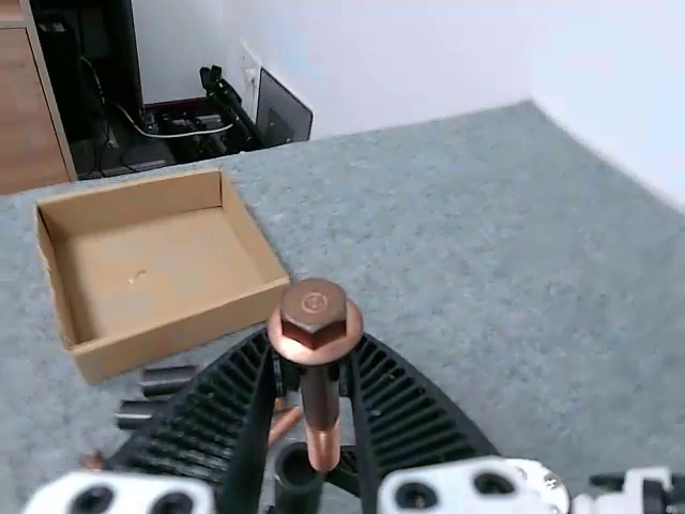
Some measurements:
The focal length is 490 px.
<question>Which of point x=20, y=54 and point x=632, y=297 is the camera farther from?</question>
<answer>Point x=20, y=54 is deeper.</answer>
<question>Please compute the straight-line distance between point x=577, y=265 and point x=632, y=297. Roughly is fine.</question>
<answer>Just about 5 cm.</answer>
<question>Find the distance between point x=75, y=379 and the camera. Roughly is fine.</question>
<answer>The depth is 36 cm.</answer>
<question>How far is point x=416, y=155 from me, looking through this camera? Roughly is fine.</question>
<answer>It's roughly 61 cm from the lens.</answer>
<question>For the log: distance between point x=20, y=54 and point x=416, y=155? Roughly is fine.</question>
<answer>Straight line: 90 cm.</answer>
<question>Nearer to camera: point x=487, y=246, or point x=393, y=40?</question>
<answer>Point x=487, y=246 is nearer.</answer>
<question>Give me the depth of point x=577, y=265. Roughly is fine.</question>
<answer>48 cm from the camera.</answer>
